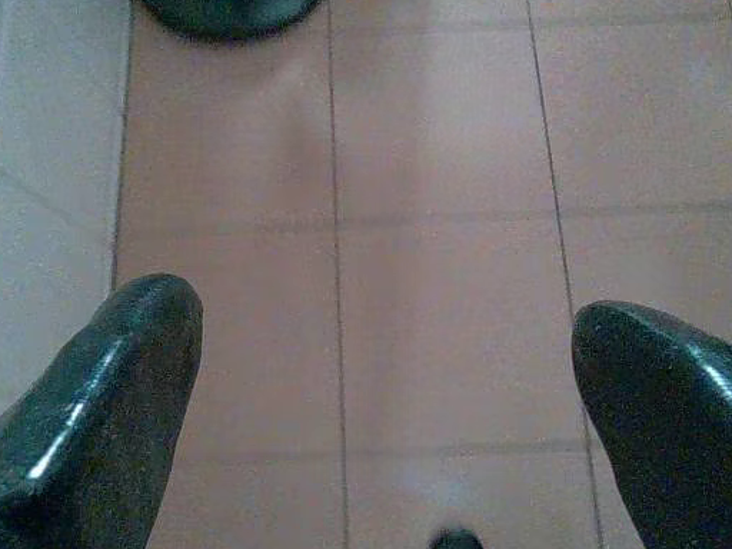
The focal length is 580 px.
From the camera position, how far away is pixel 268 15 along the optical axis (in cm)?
80.3

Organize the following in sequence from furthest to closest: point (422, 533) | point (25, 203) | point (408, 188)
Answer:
point (408, 188)
point (422, 533)
point (25, 203)

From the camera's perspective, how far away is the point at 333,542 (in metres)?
0.64

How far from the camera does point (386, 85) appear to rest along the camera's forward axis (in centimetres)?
79.5

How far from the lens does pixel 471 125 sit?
779 mm

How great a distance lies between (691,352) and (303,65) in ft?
2.61

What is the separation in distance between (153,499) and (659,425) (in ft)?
0.23

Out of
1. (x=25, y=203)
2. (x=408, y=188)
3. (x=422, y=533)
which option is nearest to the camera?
(x=25, y=203)

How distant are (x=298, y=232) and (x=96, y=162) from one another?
262 mm

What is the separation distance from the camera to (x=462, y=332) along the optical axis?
2.324 ft

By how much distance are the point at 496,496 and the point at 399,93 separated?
1.719ft

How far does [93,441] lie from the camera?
0.06 metres

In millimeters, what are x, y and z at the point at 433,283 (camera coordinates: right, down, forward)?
(84, 12, 723)

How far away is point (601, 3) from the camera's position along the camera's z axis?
823 millimetres

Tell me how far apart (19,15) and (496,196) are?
1.815 ft

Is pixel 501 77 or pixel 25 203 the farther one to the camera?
pixel 501 77

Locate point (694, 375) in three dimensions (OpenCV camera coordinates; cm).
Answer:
(4.0, 1.2, 7.1)

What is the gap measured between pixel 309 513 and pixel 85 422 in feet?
2.11

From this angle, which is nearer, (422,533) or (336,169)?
(422,533)

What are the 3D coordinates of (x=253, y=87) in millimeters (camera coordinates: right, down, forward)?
(-153, -255, 792)

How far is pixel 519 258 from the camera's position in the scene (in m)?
0.73

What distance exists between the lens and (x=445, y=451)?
0.67 m

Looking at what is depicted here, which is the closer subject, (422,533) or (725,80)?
(422,533)
